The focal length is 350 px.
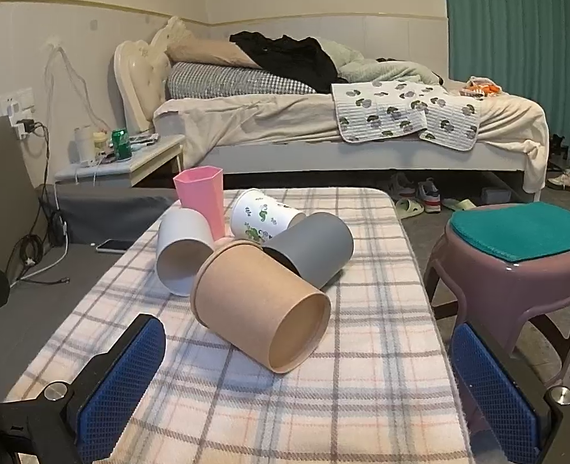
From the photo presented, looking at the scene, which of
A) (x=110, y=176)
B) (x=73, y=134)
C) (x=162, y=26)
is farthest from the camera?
(x=162, y=26)

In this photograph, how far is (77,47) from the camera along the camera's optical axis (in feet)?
3.700

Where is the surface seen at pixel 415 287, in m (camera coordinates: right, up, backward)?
(0.138, -0.060, -0.347)

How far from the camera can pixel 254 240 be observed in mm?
441

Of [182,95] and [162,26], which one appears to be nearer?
[182,95]

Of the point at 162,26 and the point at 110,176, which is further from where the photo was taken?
the point at 162,26

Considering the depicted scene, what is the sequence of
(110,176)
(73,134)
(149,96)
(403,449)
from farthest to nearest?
(149,96) → (73,134) → (110,176) → (403,449)

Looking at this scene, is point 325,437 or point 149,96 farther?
point 149,96

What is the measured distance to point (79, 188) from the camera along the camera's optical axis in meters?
0.939

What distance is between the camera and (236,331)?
25.2 centimetres

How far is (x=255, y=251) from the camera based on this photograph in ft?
0.951

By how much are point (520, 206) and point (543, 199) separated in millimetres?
1550

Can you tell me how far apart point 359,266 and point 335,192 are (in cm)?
23.7

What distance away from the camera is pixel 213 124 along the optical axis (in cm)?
151.6

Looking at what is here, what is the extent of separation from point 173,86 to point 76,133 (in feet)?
2.160

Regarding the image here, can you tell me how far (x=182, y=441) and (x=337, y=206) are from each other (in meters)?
0.426

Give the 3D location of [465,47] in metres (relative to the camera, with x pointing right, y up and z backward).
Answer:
(1.559, 1.615, -2.416)

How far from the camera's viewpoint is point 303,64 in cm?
157.8

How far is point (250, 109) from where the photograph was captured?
1.485 meters

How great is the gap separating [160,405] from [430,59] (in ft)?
10.113

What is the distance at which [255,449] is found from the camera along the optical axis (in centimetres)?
20.2

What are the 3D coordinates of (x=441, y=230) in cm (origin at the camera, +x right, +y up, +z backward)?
(70.8, 0.4, -146.2)

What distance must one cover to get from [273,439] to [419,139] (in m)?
1.445
